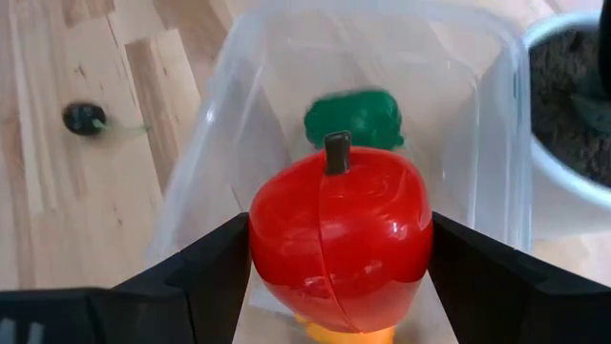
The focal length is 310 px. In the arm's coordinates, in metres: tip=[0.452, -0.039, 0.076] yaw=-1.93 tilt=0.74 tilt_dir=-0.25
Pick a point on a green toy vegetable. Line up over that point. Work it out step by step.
Green toy vegetable: at (353, 117)
Where the gripper would land: (341, 225)
Offset right in the image ~ 0.008 m
Offset up in the image ~ 0.066 m
Image right, in the arm's axes = (cos(yaw), sin(yaw)) = (cos(-1.93), sin(-1.93)) = (-0.352, -0.936)
Image up, in the arm's axes = (-sin(yaw), cos(yaw)) = (0.936, -0.352)
Move = offset right * image right + offset up * image up = 0.008 * (-0.352, -0.936) + 0.066 * (0.936, -0.352) = (0.059, -0.031) m
New position = tip + move = (0.452, -0.039) + (0.059, -0.031) = (0.511, -0.070) m
Length of the move = sqrt(0.059**2 + (-0.031)**2) = 0.067 m
Lined up already (within 0.02 m)? 0.067 >= 0.02, so no
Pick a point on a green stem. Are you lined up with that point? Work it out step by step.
Green stem: at (85, 117)
Where the gripper would land: (341, 225)
Offset right in the image ~ -0.168 m
Offset up in the image ~ 0.087 m
Image right, in the arm's axes = (cos(yaw), sin(yaw)) = (cos(-1.93), sin(-1.93)) = (-0.352, -0.936)
Image up, in the arm's axes = (-sin(yaw), cos(yaw)) = (0.936, -0.352)
Move = offset right * image right + offset up * image up = -0.168 * (-0.352, -0.936) + 0.087 * (0.936, -0.352) = (0.141, 0.127) m
New position = tip + move = (0.452, -0.039) + (0.141, 0.127) = (0.593, 0.088) m
Length of the move = sqrt(0.141**2 + 0.127**2) = 0.190 m
Lined up (within 0.02 m)? 0.190 >= 0.02, so no
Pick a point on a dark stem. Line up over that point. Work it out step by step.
Dark stem: at (337, 154)
Where the gripper would land: (341, 225)
Offset right in the image ~ 0.000 m
Offset up in the image ~ 0.014 m
Image right, in the arm's axes = (cos(yaw), sin(yaw)) = (cos(-1.93), sin(-1.93)) = (-0.352, -0.936)
Image up, in the arm's axes = (-sin(yaw), cos(yaw)) = (0.936, -0.352)
Move = offset right * image right + offset up * image up = 0.000 * (-0.352, -0.936) + 0.014 * (0.936, -0.352) = (0.013, -0.005) m
New position = tip + move = (0.452, -0.039) + (0.013, -0.005) = (0.465, -0.044) m
Length of the move = sqrt(0.013**2 + (-0.005)**2) = 0.014 m
Lined up already (within 0.02 m)? 0.014 < 0.02, so yes
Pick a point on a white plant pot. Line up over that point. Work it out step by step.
White plant pot: at (563, 143)
Where the gripper would land: (341, 225)
Offset right in the image ~ 0.091 m
Offset up in the image ~ 0.034 m
Image right, in the arm's axes = (cos(yaw), sin(yaw)) = (cos(-1.93), sin(-1.93)) = (-0.352, -0.936)
Image up, in the arm's axes = (-sin(yaw), cos(yaw)) = (0.936, -0.352)
Move = offset right * image right + offset up * image up = 0.091 * (-0.352, -0.936) + 0.034 * (0.936, -0.352) = (0.000, -0.097) m
New position = tip + move = (0.452, -0.039) + (0.000, -0.097) = (0.452, -0.136) m
Length of the move = sqrt(0.000**2 + (-0.097)**2) = 0.097 m
Lined up already (within 0.02 m)? 0.097 >= 0.02, so no
